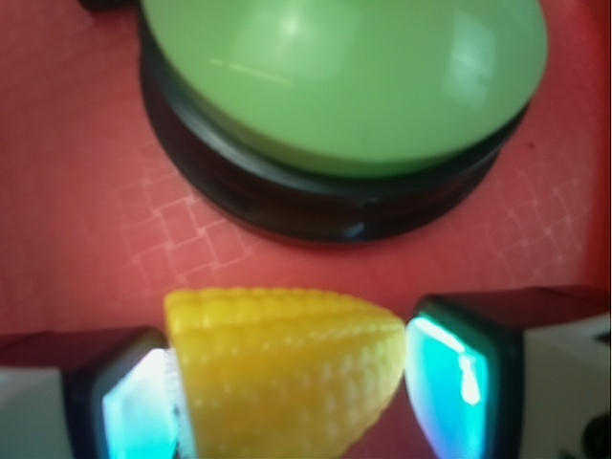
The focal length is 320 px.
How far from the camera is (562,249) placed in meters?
0.077

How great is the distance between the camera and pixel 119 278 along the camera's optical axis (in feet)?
0.234

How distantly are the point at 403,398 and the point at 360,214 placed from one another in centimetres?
4.2

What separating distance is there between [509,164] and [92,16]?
122 mm

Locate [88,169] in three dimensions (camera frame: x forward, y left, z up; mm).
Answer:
(75, 49, 16)

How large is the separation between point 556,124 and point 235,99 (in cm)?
9.3

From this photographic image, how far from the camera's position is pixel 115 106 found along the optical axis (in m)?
0.077

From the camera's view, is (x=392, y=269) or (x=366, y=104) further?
(x=392, y=269)

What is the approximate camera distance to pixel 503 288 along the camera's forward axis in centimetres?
7.4

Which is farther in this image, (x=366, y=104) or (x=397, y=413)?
(x=397, y=413)

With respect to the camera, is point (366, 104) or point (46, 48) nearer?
point (366, 104)

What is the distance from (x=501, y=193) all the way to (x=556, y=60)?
0.053 m

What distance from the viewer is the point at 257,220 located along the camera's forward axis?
0.064 metres

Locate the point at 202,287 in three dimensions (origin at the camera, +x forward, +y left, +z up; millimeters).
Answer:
(72, 20, -12)

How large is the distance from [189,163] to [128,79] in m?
0.037

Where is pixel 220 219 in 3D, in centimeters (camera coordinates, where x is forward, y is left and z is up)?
(7.4, 1.6, 0.3)

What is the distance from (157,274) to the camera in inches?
2.82

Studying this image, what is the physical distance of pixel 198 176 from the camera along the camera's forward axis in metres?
0.064

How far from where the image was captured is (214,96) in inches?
1.75

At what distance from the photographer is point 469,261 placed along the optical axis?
75 mm

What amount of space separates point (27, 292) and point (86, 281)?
0.015 metres
